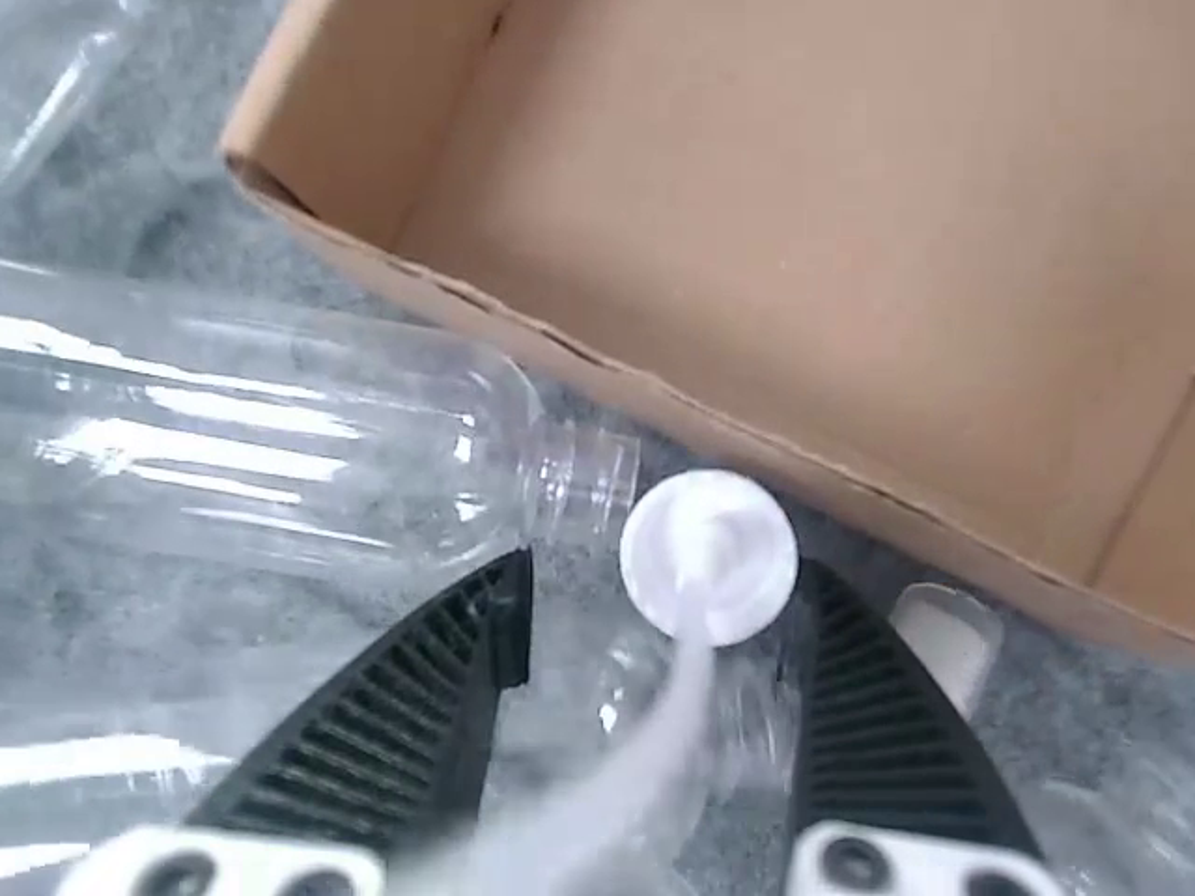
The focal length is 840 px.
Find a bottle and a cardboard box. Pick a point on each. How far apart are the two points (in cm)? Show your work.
Bottle: at (281, 439), depth: about 15.8 cm
Cardboard box: at (865, 247), depth: about 16.1 cm
Gap in the image plane: about 11.6 cm
Depth gap = 16.1 - 15.8 = 0.3 cm
Total distance = sqrt(gap in the image plane^2 + depth gap^2) = sqrt(11.6^2 + 0.3^2) = 11.6 cm
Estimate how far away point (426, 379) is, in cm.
15.9
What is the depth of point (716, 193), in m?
0.16
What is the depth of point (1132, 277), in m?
0.16
